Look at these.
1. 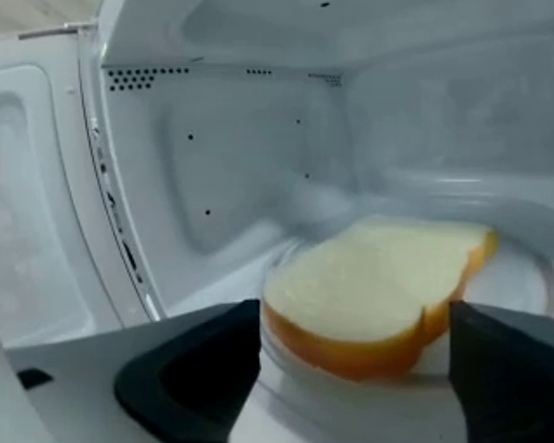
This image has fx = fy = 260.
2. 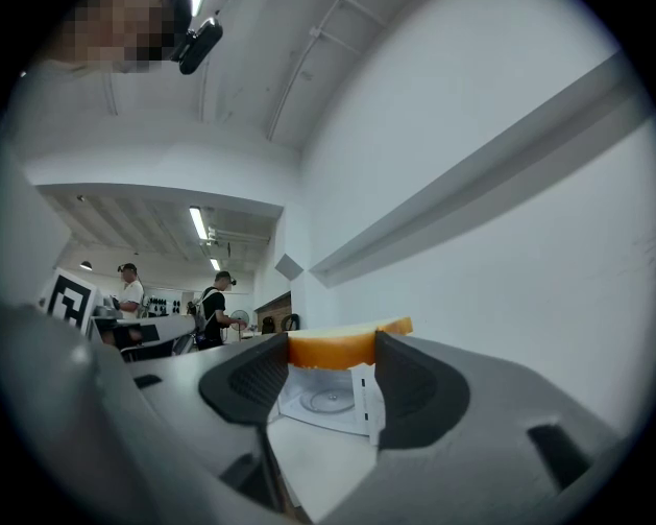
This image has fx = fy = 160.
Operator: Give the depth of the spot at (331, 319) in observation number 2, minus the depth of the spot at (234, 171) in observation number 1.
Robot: 0.936 metres
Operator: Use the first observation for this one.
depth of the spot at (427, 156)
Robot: 0.272 metres
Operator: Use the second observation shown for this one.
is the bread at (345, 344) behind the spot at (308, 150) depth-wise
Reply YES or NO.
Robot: NO
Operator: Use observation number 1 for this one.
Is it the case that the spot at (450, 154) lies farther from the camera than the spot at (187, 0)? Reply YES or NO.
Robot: YES
